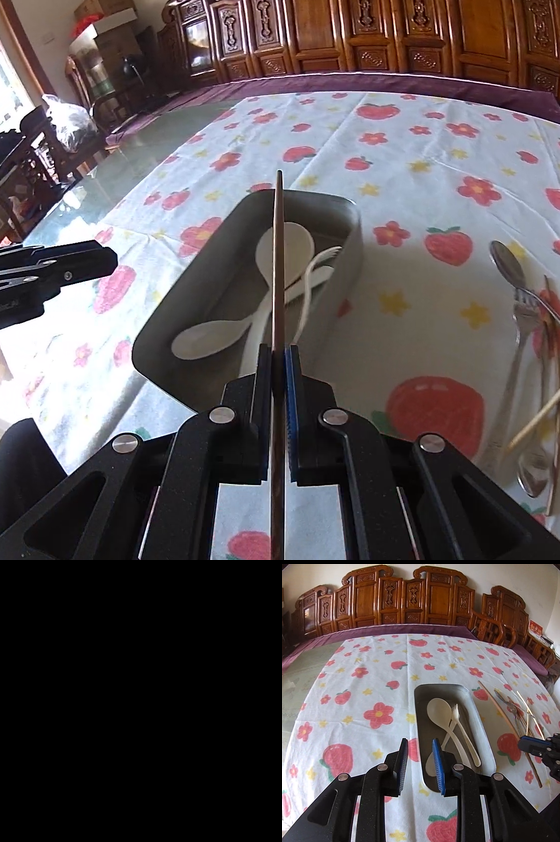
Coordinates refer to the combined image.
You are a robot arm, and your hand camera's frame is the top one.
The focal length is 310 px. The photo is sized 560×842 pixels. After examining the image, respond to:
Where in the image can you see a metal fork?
(522, 312)

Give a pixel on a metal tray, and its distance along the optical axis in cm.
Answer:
[345, 214], 26.8 cm

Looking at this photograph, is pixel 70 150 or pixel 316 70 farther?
pixel 70 150

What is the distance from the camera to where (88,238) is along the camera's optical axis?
1.543 feet

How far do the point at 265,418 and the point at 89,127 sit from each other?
1.99 metres

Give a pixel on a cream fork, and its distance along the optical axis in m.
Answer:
(306, 276), 0.269 m

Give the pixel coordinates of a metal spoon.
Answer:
[506,262]

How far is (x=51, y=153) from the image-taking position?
116.6cm

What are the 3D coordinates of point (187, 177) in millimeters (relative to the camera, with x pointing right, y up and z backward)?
(-157, 172, -489)

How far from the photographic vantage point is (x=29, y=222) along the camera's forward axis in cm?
94.6

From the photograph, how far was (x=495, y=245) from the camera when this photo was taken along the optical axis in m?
0.23

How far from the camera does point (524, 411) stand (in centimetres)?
15.8

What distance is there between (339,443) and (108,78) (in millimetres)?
2052

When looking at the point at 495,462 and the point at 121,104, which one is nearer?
the point at 495,462

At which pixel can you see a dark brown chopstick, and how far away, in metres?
[278, 251], 0.146 metres

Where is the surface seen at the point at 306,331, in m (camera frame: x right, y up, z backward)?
(0.017, -0.034, -0.198)

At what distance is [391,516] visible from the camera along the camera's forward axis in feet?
0.15

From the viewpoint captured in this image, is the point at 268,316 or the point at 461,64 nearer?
the point at 268,316

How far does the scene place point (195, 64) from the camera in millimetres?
1422

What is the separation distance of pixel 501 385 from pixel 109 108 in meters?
1.93

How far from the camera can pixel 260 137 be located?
1.683 feet

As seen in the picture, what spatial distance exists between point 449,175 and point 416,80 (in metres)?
0.81
